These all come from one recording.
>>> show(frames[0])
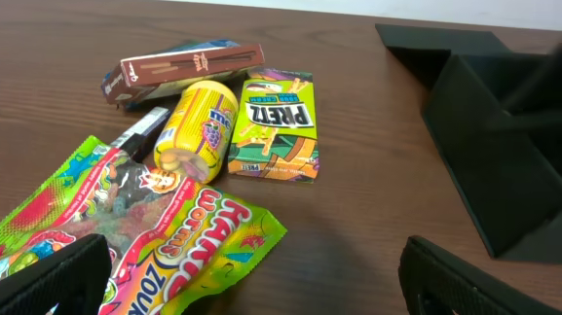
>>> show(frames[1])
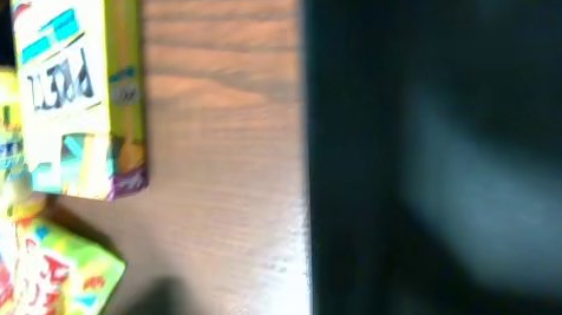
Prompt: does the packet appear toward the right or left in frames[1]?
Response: left

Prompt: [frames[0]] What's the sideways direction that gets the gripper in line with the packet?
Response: left

